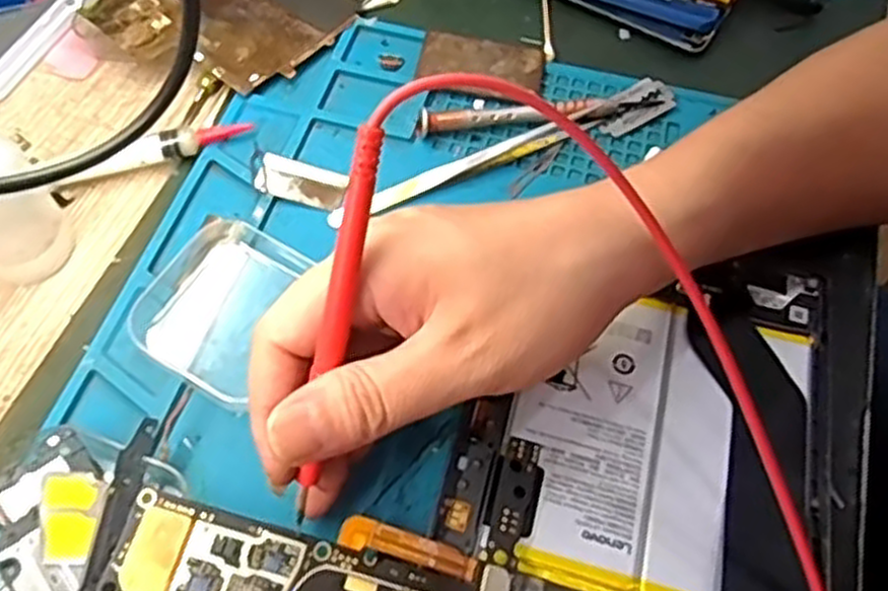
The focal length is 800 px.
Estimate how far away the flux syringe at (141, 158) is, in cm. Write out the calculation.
Edge pixels: (63, 179), (243, 134)
Actual size ≈ 8.3 cm
Size in the image = √((243 - 63)² + (179 - 134)²) = 186 px
Distance from the camera = focal length · actual size / size in the image = 800 · 8.3 / 186 = 35.7 cm
